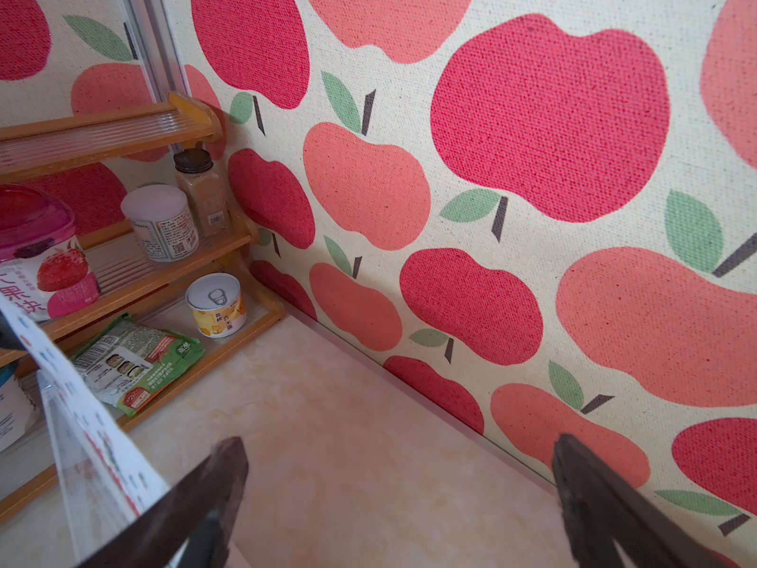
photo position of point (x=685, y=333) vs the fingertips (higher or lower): Higher.
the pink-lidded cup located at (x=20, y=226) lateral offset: Left by 13.6 in.
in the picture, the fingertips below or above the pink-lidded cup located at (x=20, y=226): Below.
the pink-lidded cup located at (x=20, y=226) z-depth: 11.3 in.
